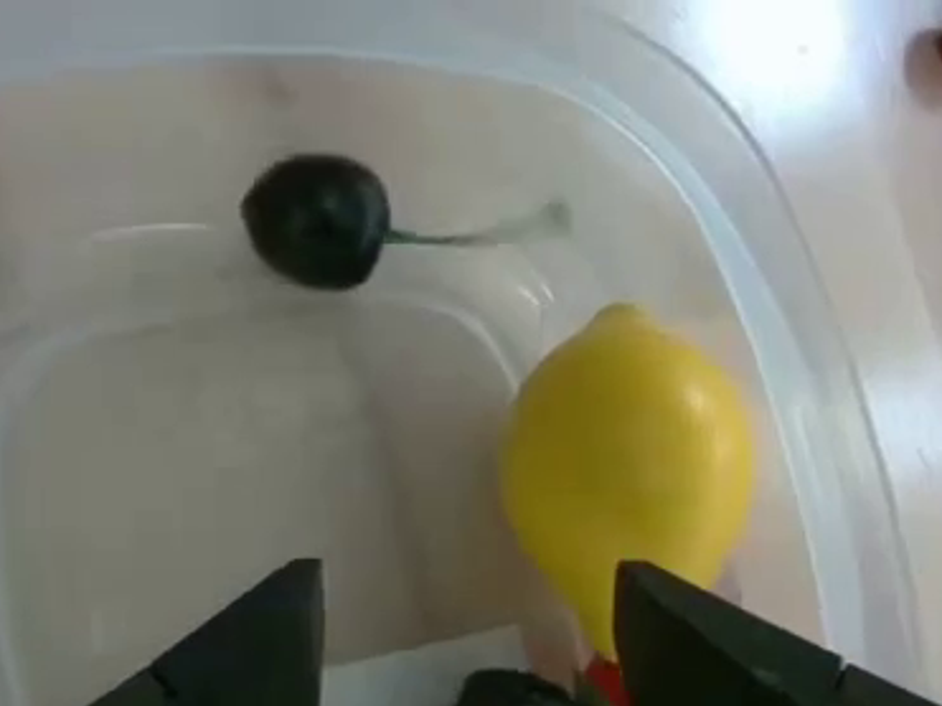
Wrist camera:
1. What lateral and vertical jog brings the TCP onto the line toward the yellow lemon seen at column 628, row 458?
1 inch to the right and 0 inches up
